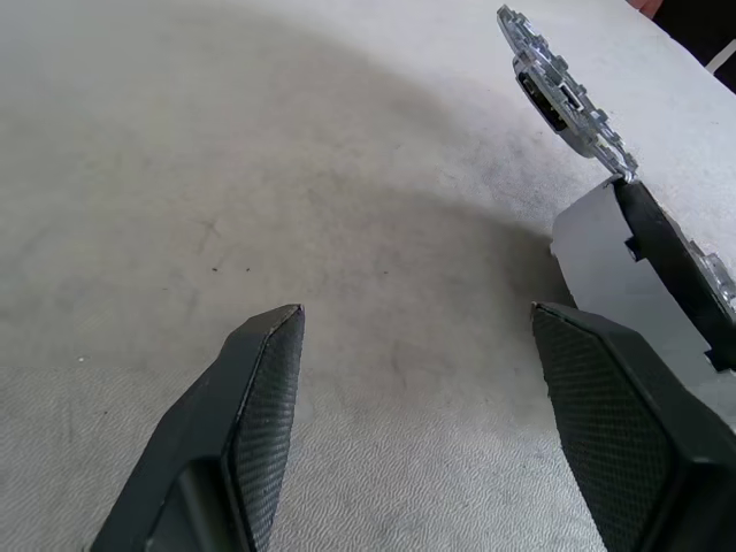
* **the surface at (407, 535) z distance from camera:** 4 inches
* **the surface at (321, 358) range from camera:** 5 inches
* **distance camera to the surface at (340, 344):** 5 inches
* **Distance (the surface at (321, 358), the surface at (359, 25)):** 8 inches
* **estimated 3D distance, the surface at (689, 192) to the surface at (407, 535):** 11 inches
